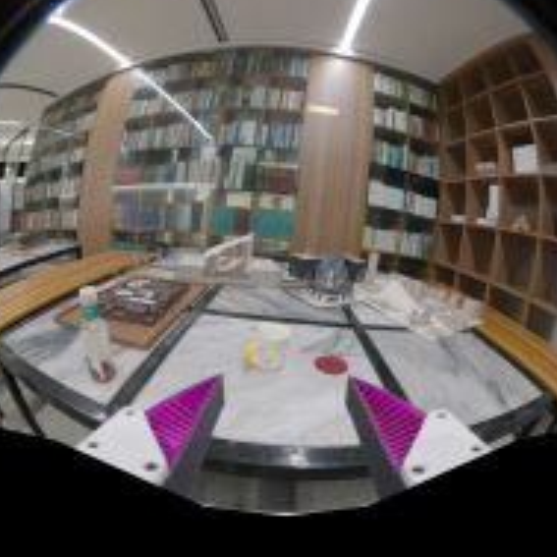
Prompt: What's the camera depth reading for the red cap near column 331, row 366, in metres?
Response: 0.63 m, roughly.

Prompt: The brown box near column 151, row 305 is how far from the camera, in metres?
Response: 0.78 m.

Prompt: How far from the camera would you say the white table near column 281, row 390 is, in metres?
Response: Its depth is about 0.52 m.

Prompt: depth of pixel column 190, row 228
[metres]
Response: 2.70 m, roughly.

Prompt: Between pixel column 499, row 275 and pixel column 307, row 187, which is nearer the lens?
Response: Should be pixel column 499, row 275.

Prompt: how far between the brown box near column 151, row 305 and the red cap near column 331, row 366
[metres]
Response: About 0.59 m apart.

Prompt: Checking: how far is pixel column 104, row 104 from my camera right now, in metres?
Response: I'd estimate 2.28 m.

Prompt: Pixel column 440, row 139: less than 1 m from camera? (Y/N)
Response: N

